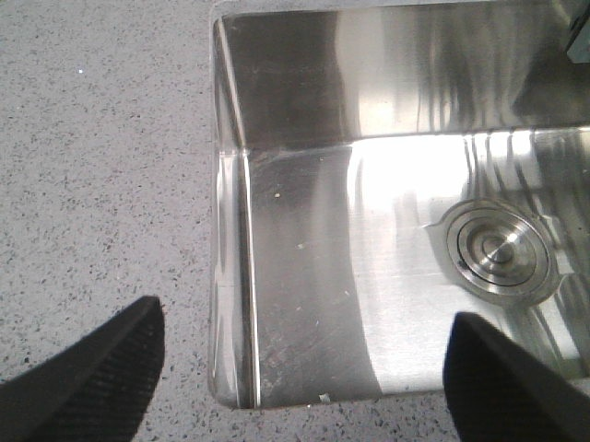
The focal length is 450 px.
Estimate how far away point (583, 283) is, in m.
0.488
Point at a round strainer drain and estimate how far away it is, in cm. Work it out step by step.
Location: (499, 250)
Edge pixels: (449, 254), (548, 249)
Span in the image = √((548 - 449)² + (254 - 249)²) = 99 px
Real span ≈ 11.2 cm
Distance = focal length · real span / span in the image = 450 · 11.2 / 99 = 50.9 cm
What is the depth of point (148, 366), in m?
0.103
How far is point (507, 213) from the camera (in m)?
0.532
